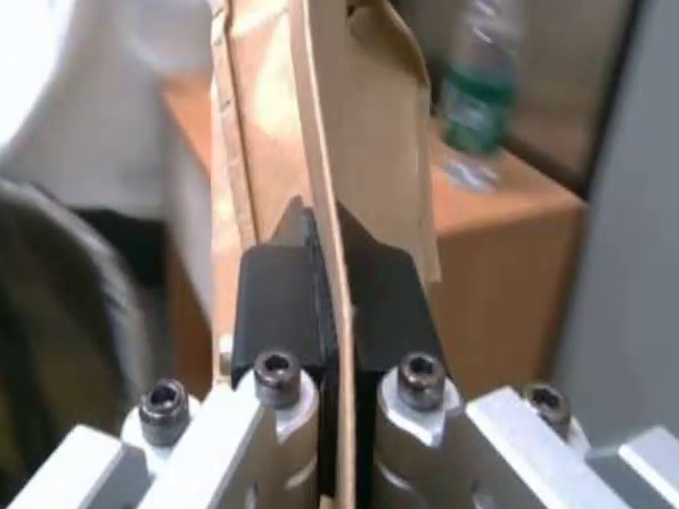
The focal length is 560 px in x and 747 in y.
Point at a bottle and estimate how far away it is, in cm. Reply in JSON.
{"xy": [484, 66], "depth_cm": 50.7}
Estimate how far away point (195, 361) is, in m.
0.841
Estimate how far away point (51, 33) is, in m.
0.589
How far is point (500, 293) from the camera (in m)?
0.530
